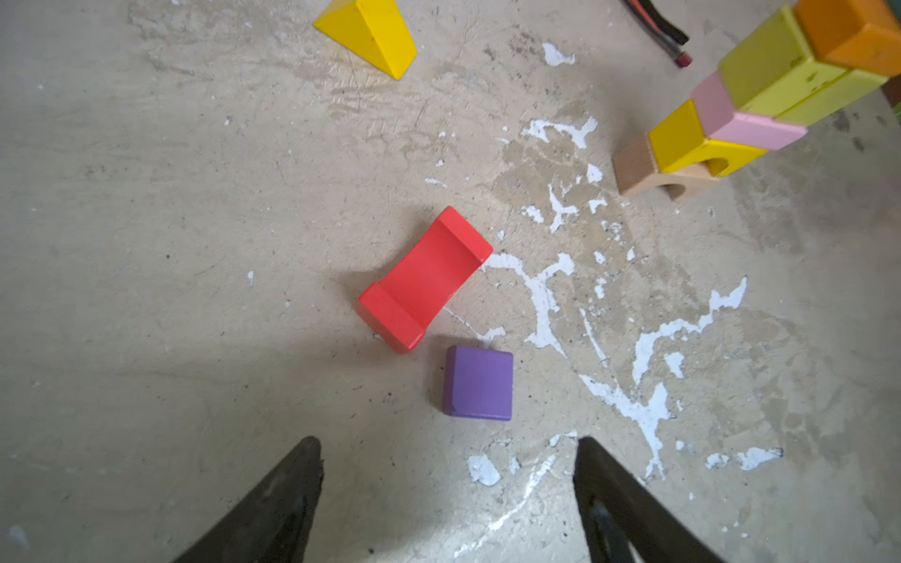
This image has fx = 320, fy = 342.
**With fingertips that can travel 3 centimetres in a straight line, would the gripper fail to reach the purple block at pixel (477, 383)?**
yes

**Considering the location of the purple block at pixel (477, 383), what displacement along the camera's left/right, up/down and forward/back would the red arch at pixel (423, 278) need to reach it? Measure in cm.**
right 2.5 centimetres; down 4.5 centimetres; back 0.9 centimetres

